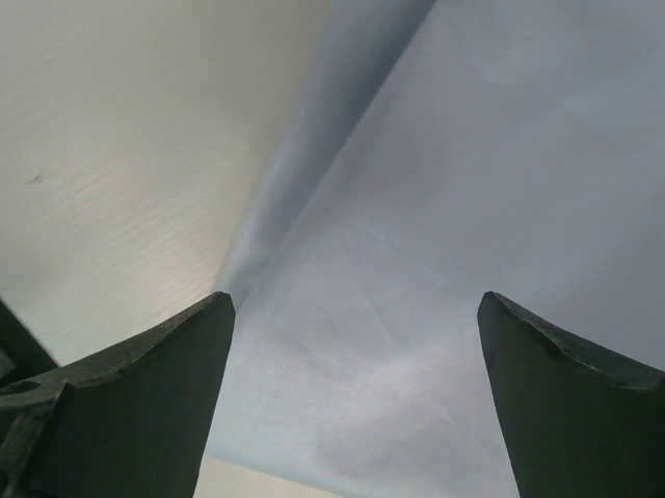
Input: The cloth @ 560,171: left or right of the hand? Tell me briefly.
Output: Looks like right.
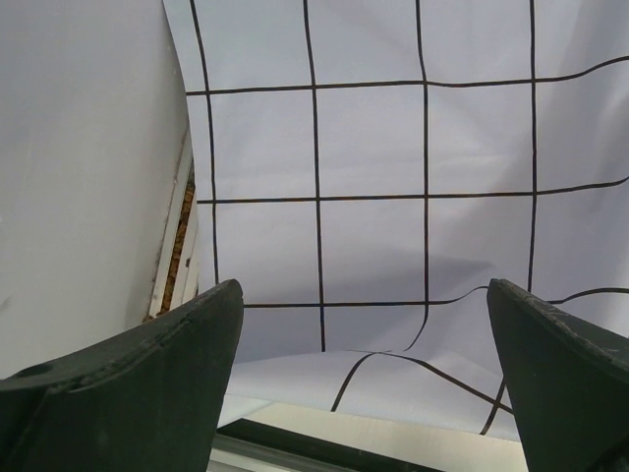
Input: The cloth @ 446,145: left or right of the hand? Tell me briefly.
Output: Looks like right.
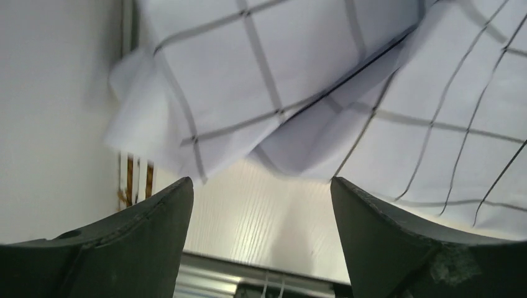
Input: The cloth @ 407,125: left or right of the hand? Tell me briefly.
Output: Looks like right.
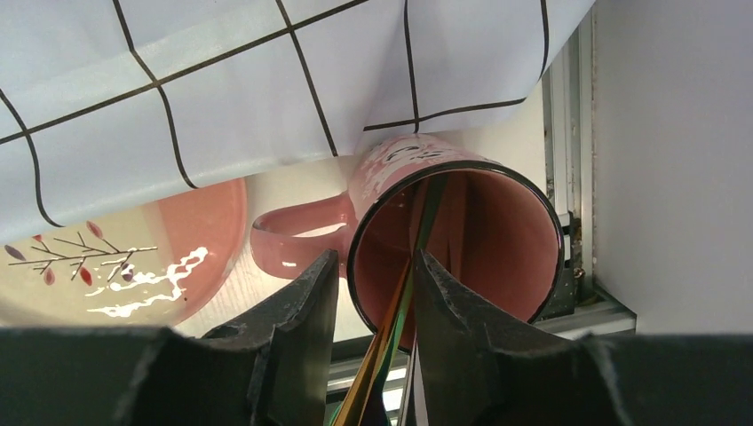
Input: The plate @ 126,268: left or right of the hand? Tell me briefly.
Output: Looks like left.
